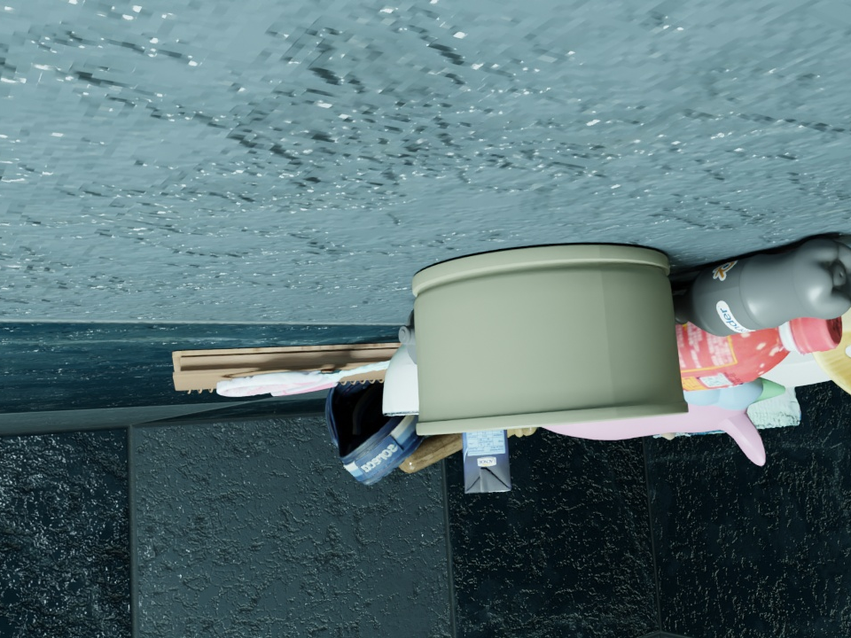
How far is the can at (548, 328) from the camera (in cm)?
38.9
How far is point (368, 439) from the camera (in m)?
0.819
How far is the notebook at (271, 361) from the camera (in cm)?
71.3
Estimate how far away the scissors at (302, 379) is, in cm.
61.7
